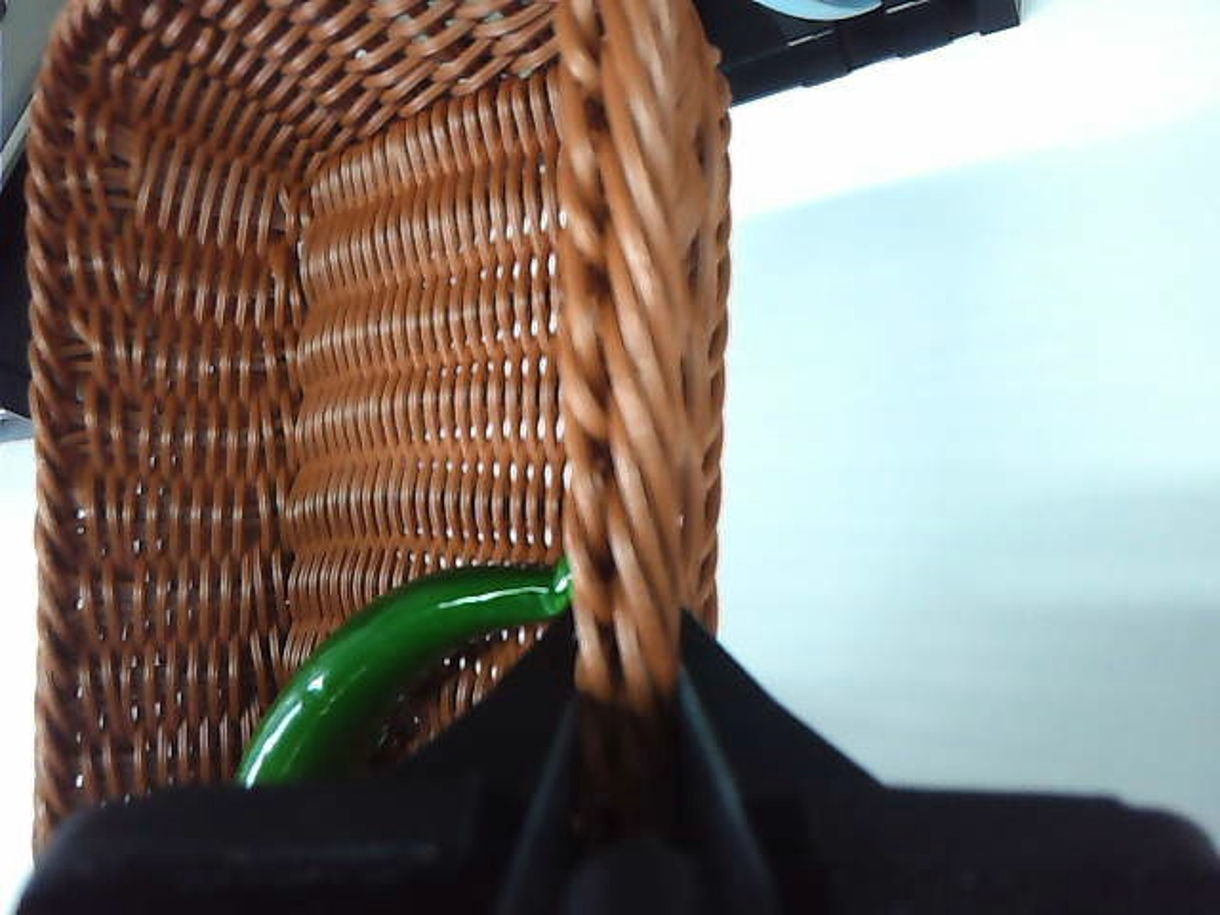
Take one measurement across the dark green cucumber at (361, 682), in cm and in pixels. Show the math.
True size ≈ 7.2 cm
Edges: (236, 773), (521, 568)
Size in the image = sqrt((521 - 236)^2 + (773 - 568)^2) = 351 px
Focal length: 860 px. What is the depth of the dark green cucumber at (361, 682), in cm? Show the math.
Distance from the camera = focal length * true size / size in the image = 860 * 7.2 / 351 = 17.6 cm
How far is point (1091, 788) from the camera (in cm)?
24.1
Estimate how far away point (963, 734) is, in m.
0.265
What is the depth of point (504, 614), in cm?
16.9
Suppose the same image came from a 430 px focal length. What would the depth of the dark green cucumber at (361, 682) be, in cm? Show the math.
Distance from the camera = focal length * true size / size in the image = 430 * 7.2 / 351 = 8.8 cm
